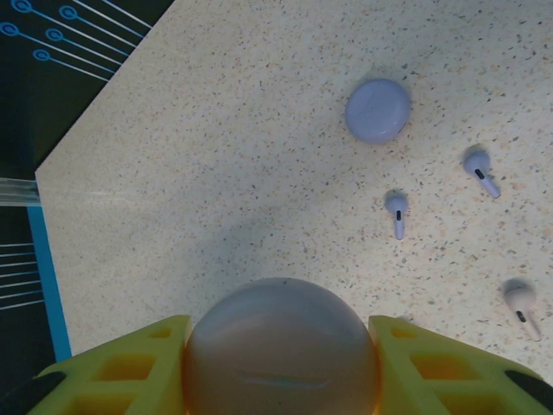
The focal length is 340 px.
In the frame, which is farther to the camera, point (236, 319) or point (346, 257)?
point (346, 257)

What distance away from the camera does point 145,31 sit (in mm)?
442

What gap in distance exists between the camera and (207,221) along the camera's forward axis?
37.3 centimetres

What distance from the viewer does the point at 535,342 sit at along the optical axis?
0.214 m

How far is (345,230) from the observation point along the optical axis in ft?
0.939

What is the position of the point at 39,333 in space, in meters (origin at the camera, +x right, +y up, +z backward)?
(-0.410, -0.210, -0.576)

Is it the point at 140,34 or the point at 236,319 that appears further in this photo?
the point at 140,34

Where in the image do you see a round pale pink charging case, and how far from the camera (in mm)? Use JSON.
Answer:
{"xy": [281, 349], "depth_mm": 77}

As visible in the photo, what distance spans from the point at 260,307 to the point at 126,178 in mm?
435

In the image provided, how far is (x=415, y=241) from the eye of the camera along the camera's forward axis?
0.255 meters

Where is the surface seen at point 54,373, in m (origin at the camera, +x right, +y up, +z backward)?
(-0.043, -0.031, -0.064)

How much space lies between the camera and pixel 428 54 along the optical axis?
0.253 m

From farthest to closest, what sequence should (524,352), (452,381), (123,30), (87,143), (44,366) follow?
(44,366) → (87,143) → (123,30) → (524,352) → (452,381)

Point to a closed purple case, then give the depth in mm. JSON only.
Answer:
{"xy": [378, 109], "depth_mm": 253}

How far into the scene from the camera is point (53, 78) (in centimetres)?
45.7

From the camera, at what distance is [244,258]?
0.344 m

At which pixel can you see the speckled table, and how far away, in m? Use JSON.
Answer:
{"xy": [216, 155], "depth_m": 0.369}

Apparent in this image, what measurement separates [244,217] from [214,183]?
55 millimetres

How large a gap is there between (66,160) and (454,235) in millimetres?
579

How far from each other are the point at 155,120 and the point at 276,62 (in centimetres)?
18.6

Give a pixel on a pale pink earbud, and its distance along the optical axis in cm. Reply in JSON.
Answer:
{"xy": [521, 302], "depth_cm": 21.2}
